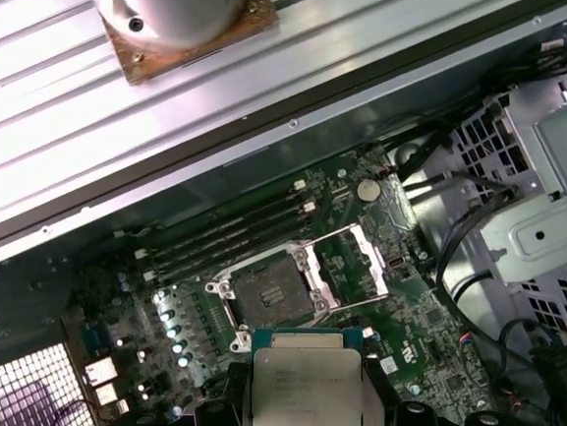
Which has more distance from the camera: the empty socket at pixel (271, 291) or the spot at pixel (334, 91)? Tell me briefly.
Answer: Looks like the empty socket at pixel (271, 291).
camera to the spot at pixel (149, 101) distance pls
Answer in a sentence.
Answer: The depth is 37.7 cm.
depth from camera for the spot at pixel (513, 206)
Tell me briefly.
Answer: Around 26.5 cm.
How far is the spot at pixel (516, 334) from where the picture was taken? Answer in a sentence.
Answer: That's 34.6 cm.
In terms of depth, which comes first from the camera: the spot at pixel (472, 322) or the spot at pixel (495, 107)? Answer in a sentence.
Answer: The spot at pixel (495, 107) is closer to the camera.
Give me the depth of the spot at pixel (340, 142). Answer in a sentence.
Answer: The camera is 31.3 cm from the spot at pixel (340, 142).
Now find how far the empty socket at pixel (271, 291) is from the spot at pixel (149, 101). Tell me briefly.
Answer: 21.5 cm or so.
